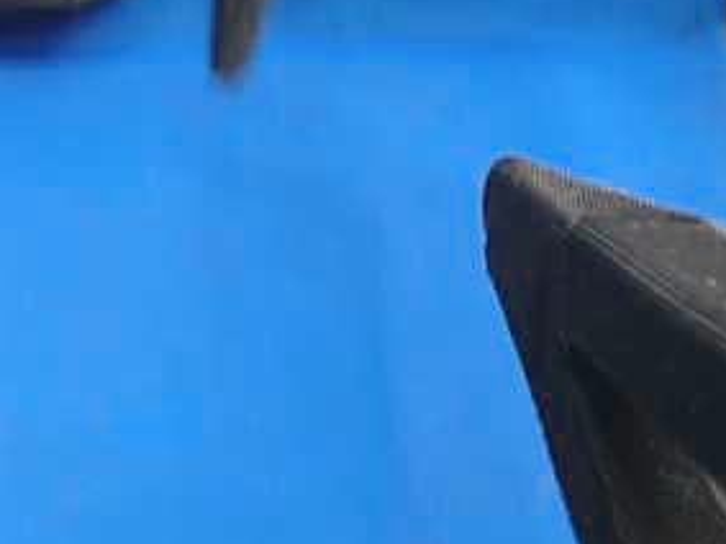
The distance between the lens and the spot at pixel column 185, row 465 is 48.6 cm.
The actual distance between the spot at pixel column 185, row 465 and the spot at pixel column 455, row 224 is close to 14.1 cm.
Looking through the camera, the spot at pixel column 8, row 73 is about 59.0 cm away.
